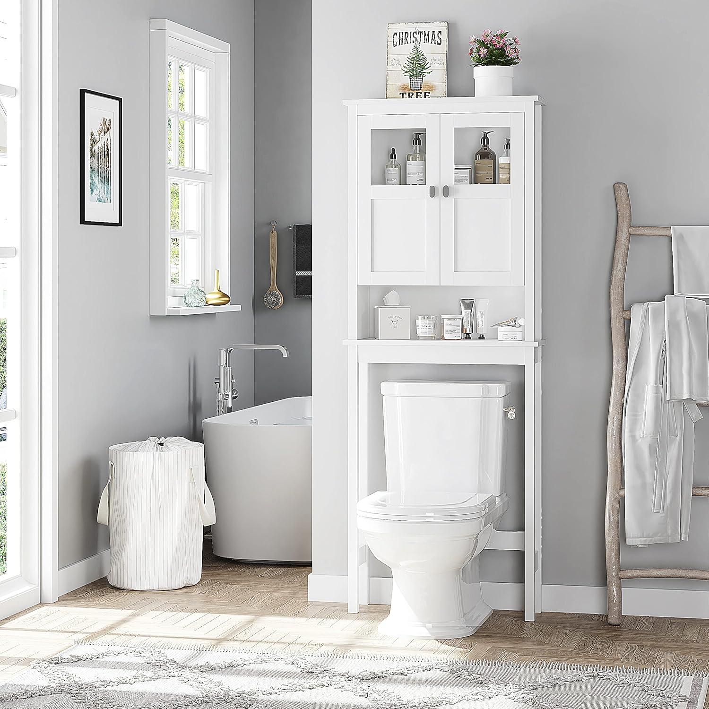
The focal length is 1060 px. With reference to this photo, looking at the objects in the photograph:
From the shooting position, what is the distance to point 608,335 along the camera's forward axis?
3822 mm

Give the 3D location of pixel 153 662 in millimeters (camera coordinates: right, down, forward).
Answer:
(-613, 940, 3252)

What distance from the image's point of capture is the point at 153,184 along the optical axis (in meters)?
4.80

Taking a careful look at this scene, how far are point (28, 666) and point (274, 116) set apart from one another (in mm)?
3457

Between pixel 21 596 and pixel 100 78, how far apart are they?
208 cm

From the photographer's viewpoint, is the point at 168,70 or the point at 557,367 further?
the point at 168,70

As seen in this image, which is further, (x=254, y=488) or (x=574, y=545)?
(x=254, y=488)

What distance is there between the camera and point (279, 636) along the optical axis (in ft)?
11.6

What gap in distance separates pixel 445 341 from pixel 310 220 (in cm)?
219

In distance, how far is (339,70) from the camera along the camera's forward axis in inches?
156

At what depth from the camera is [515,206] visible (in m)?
3.68

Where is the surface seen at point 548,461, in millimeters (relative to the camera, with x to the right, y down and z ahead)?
(710, 392, 3895)

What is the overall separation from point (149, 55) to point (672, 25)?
7.54 ft

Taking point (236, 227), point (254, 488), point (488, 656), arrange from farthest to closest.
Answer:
point (236, 227), point (254, 488), point (488, 656)

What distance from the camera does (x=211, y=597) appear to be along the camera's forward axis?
4.09 meters

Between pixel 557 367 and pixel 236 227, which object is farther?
pixel 236 227

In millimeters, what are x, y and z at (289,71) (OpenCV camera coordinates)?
(-352, -1533, 5770)

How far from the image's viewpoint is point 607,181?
3.80 meters

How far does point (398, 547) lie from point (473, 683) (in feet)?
1.76

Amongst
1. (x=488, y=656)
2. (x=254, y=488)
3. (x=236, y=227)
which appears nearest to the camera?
(x=488, y=656)

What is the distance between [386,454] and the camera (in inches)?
152

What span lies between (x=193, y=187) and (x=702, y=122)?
2579 mm

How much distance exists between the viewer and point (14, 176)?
392 cm
